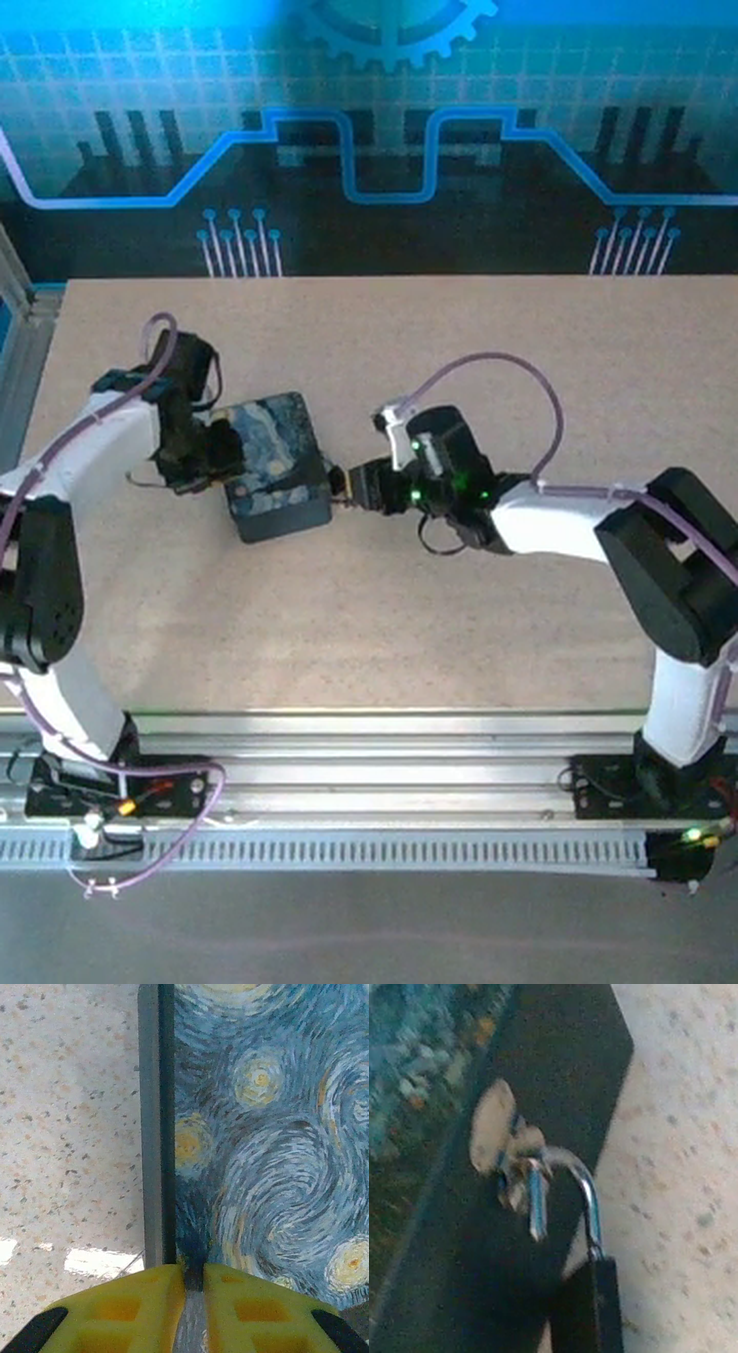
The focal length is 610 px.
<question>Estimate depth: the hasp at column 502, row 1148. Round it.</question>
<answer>15 centimetres</answer>
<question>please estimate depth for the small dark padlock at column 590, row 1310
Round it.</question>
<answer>15 centimetres</answer>
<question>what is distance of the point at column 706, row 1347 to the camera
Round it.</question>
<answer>16 centimetres</answer>
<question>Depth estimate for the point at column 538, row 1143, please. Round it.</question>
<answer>16 centimetres</answer>
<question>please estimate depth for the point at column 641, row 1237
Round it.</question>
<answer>18 centimetres</answer>
